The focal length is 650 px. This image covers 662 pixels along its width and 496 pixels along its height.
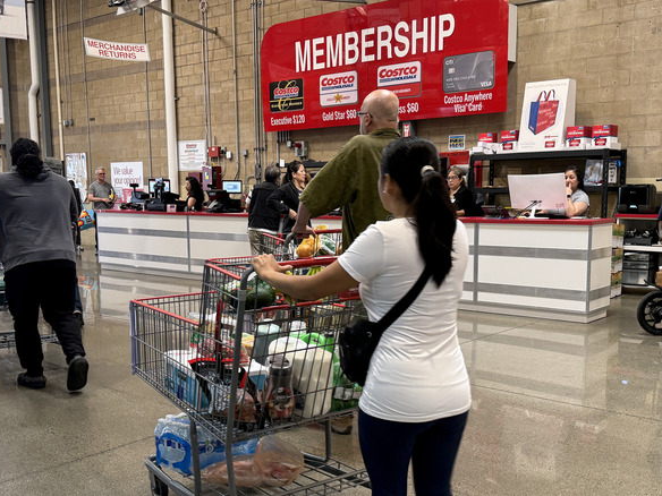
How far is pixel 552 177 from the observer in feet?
20.9

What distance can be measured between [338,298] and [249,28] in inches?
393

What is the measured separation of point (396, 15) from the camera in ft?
30.7

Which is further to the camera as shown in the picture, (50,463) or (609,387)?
(609,387)

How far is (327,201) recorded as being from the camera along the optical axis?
124 inches

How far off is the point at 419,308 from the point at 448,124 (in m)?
8.10

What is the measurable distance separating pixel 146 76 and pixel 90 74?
1.98 meters

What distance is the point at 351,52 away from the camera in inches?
390

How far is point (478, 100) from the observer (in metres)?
8.85

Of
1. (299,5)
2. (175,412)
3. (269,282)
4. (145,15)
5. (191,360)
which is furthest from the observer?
(145,15)

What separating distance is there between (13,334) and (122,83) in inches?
387

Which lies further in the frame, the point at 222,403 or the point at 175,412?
the point at 175,412

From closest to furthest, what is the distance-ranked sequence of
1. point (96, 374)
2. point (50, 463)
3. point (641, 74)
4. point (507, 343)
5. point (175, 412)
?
point (50, 463) → point (175, 412) → point (96, 374) → point (507, 343) → point (641, 74)

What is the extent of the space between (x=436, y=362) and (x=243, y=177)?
34.7 ft

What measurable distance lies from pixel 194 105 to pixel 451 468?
37.8ft

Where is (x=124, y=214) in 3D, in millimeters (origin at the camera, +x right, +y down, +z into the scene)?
(-3276, -530, 10053)

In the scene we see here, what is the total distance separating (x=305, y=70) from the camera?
34.4 ft

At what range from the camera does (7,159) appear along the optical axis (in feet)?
51.2

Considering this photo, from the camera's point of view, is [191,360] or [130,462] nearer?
[191,360]

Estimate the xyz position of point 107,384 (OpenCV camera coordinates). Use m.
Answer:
(-1.55, 0.94, 4.38)

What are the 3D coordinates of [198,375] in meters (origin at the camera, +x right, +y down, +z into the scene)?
(-0.47, 0.46, 2.29)

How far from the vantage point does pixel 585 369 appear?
4.81 m

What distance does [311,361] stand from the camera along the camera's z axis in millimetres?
2307
